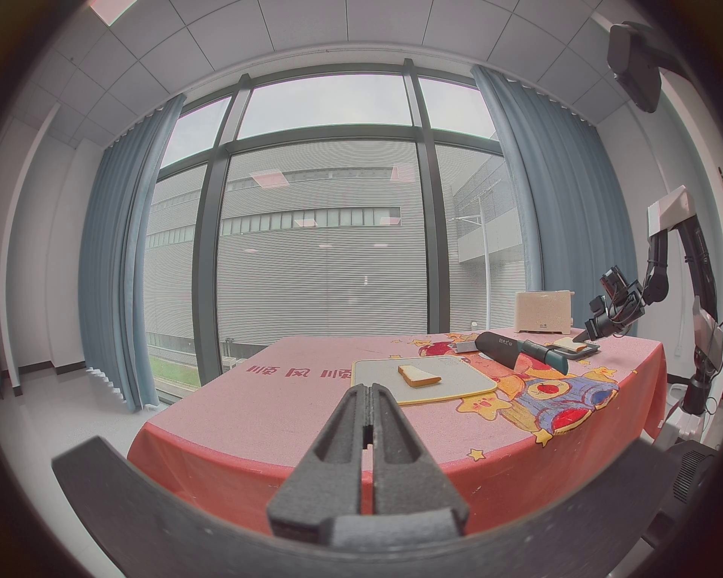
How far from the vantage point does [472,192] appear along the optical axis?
114.3 centimetres

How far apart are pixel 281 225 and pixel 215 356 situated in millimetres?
983

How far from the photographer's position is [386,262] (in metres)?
1.16

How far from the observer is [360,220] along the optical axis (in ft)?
3.82

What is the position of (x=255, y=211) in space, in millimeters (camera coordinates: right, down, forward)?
(-705, -509, 1170)

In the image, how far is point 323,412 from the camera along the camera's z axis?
0.817 feet

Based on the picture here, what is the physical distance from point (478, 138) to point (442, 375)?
165.2 cm

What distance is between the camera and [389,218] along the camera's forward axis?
1165 mm

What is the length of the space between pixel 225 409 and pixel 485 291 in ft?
4.46

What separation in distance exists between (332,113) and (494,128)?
51.01 inches

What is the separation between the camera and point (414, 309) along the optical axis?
3.812 ft

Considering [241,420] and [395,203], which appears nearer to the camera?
[241,420]

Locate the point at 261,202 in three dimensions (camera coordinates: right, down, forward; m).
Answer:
(-0.666, -0.573, 1.169)

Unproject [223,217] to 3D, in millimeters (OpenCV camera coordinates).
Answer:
(-975, -500, 1176)

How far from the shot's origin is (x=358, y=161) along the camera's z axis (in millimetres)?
1167

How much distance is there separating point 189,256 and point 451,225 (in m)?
1.79

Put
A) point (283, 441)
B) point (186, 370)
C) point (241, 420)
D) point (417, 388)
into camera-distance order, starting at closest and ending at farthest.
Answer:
point (283, 441) → point (241, 420) → point (417, 388) → point (186, 370)

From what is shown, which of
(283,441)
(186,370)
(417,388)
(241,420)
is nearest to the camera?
(283,441)

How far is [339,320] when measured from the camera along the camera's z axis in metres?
1.16

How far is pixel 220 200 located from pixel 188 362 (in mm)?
1208

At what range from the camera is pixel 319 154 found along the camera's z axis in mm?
1167

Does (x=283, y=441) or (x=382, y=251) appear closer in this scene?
(x=283, y=441)

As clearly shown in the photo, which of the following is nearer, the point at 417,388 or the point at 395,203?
the point at 417,388
